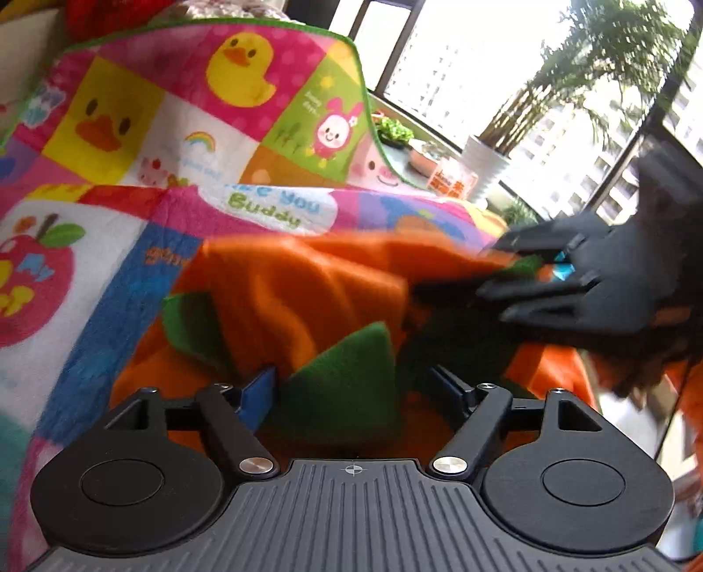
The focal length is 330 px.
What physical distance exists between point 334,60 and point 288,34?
0.103 m

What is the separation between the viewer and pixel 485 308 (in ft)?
0.578

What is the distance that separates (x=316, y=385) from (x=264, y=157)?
489 millimetres

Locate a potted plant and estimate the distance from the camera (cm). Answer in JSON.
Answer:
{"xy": [488, 159], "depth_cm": 155.6}

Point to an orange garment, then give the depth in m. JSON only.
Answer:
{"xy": [307, 286], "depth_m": 0.154}

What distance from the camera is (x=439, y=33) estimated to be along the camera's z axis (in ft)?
6.433

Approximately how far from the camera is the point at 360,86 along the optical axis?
54.3cm

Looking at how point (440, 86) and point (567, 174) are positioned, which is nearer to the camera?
point (567, 174)

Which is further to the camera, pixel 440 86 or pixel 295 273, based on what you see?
pixel 440 86

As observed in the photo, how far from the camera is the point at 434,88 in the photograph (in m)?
2.213

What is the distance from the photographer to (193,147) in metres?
0.432

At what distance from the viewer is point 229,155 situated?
0.476m

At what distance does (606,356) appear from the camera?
130 mm

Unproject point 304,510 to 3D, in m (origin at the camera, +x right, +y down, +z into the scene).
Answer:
(-0.008, 0.039, 0.048)

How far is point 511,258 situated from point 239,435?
18.6 cm

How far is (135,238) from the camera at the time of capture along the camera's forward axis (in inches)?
9.05

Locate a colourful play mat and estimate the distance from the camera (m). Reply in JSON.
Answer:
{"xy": [131, 145], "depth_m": 0.405}

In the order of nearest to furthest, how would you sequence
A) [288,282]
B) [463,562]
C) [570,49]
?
1. [463,562]
2. [288,282]
3. [570,49]

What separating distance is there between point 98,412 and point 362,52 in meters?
3.370

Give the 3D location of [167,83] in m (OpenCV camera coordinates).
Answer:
(-0.281, -0.314, 0.367)
